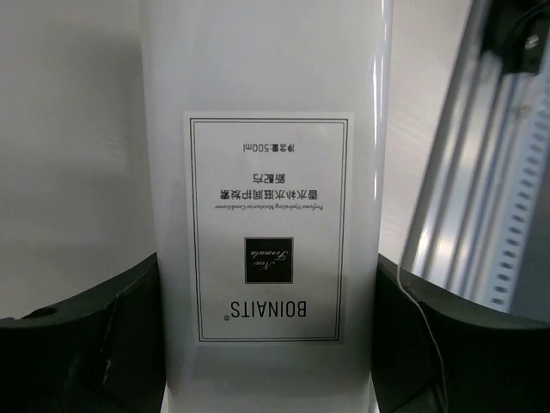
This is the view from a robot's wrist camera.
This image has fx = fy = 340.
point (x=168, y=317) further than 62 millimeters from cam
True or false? true
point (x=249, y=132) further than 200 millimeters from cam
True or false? false
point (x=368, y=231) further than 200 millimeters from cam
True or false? false
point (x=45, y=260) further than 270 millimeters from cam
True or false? false
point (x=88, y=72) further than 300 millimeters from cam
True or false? false
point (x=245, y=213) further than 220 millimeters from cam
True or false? false
